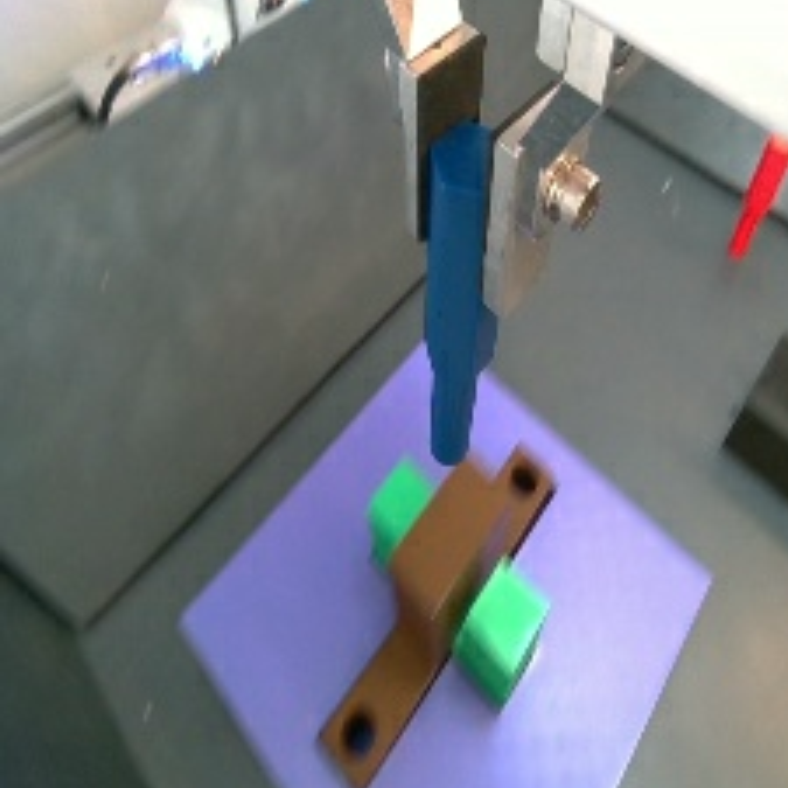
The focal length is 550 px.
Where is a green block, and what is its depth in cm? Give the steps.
Position in the image: (495, 642)
Opposite edges: (474, 680), (527, 585)
Apparent span = √((527 - 474)² + (680 - 585)²) = 109 px
True span ≈ 5.6 cm
Distance = focal length · true span / apparent span = 550 · 5.6 / 109 = 28.3 cm
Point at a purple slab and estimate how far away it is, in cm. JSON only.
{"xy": [285, 628], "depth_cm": 32.2}
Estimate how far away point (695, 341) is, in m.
0.492
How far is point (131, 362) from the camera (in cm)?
38.5
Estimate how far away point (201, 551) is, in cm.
40.1
